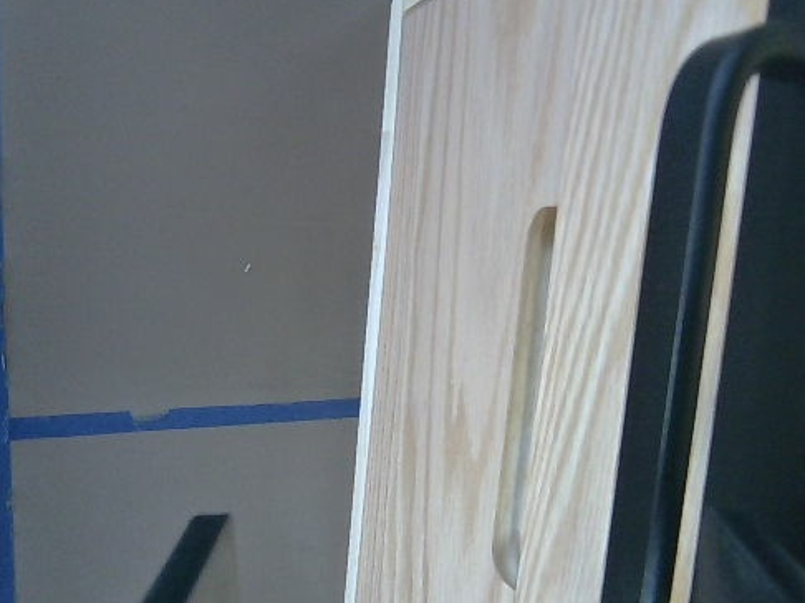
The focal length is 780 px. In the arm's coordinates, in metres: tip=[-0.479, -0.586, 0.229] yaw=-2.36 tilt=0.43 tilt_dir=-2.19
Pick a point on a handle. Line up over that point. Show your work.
Handle: at (713, 78)
Spot straight below the gripper: (245, 372)
Error right in the image ≈ 0.032 m
Error up in the image ≈ 0.086 m
Image right, in the arm's axes = (cos(yaw), sin(yaw)) = (cos(-2.36), sin(-2.36)) = (-0.710, -0.704)
Image up, in the arm's axes = (-sin(yaw), cos(yaw)) = (0.704, -0.710)
Move = error right * image right + error up * image up = 0.032 * (-0.710, -0.704) + 0.086 * (0.704, -0.710) = (0.038, -0.084) m
New position = tip + move = (-0.479, -0.586) + (0.038, -0.084) = (-0.441, -0.670) m
Length of the move = sqrt(0.038^2 + (-0.084)^2) = 0.092 m
Lined up already (within 0.02 m)? 0.092 >= 0.02, so no
